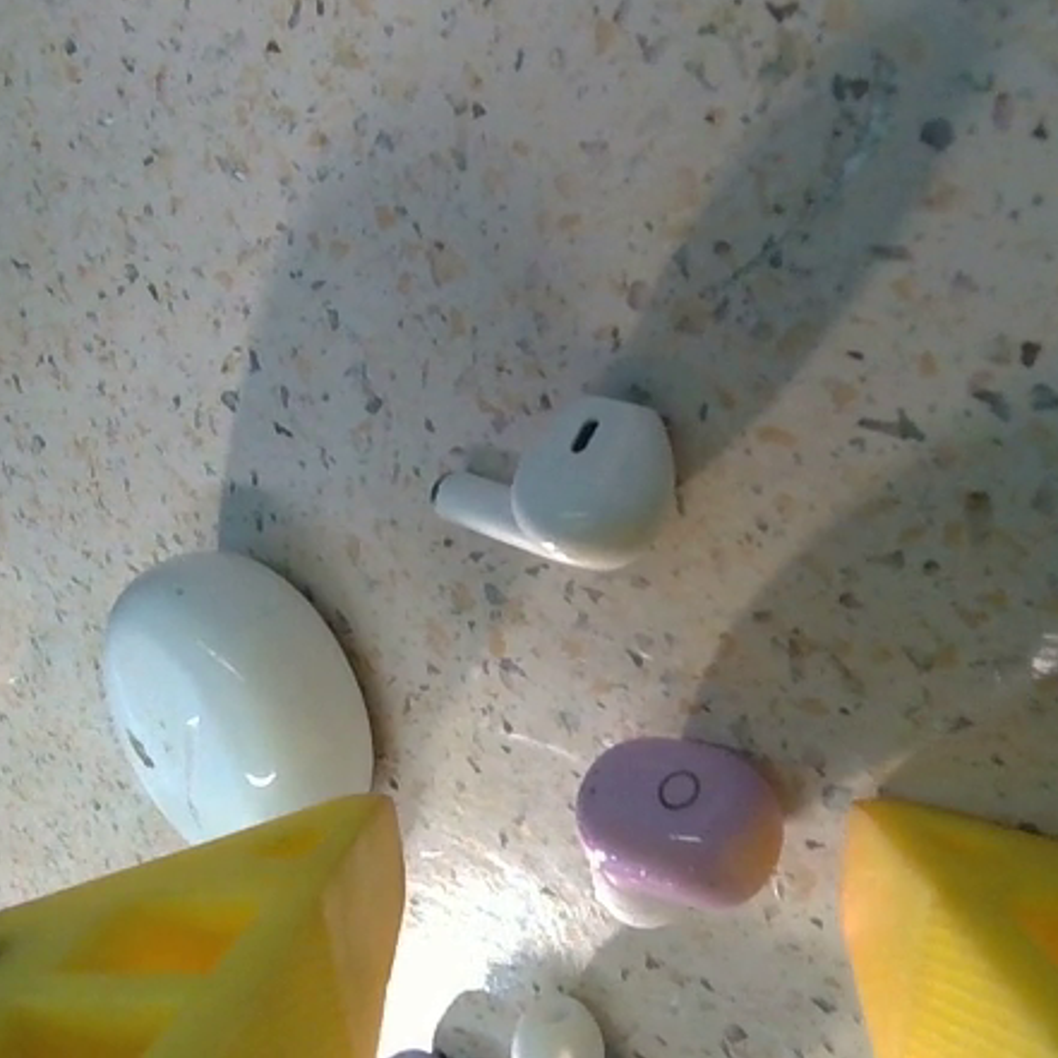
Pick the white pebble-like case at [233, 687] as your reference: is the white earbud at [567, 483] to the left or to the right in the frame? -> right
Quick one: the white earbud at [567, 483] narrower than 40 mm? Yes or no? -> yes
For the lilac earbud at [677, 821] to end up at the white pebble-like case at [233, 687], does it shift right or left? -> left
Given a maximum jaw aperture of 8 mm, is the lilac earbud at [677, 821] narrow enough to be grasped between the jaws? Yes or no? -> no
